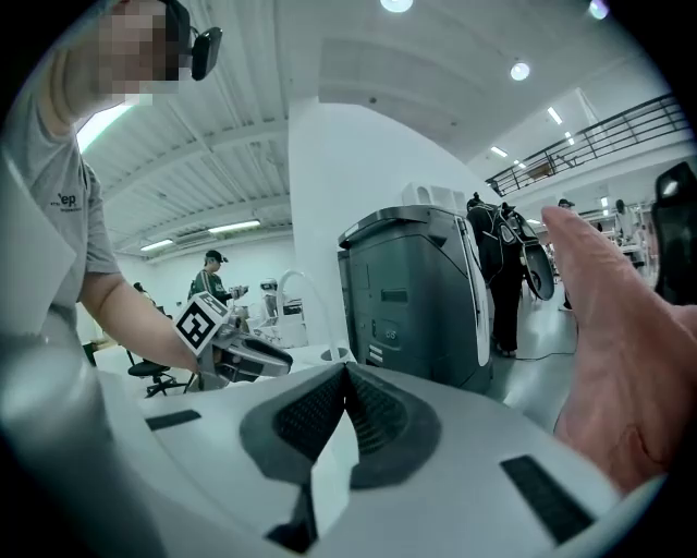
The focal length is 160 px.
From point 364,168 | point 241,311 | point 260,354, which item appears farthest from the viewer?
point 241,311

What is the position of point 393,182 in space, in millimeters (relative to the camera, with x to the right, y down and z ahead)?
(639, -1344, 2054)

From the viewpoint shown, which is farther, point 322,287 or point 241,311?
point 241,311

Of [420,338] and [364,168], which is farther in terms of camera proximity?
[364,168]

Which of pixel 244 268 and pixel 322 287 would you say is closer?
pixel 322 287

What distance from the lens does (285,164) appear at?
2074 millimetres

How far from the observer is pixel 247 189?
243.9cm

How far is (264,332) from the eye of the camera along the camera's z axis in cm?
118.2

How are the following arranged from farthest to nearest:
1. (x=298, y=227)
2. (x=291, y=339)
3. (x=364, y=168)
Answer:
(x=364, y=168), (x=291, y=339), (x=298, y=227)

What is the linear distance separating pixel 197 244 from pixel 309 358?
4.799 meters

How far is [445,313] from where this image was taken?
0.558m

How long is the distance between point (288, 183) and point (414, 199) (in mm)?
2146

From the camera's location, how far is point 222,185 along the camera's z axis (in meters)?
2.127

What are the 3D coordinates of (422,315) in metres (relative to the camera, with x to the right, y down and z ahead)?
(0.264, 0.129, 0.550)

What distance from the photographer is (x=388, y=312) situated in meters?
0.657

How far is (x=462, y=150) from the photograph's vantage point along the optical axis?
4.236 metres

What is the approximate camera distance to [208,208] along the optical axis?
2596 millimetres

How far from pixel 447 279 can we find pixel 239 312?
436.8cm

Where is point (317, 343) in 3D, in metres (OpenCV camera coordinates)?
(-0.181, 0.388, 0.943)

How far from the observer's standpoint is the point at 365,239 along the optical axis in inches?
29.86

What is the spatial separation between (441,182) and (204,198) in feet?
13.623

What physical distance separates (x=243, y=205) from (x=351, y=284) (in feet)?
10.248

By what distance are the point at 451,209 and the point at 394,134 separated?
5.139 feet
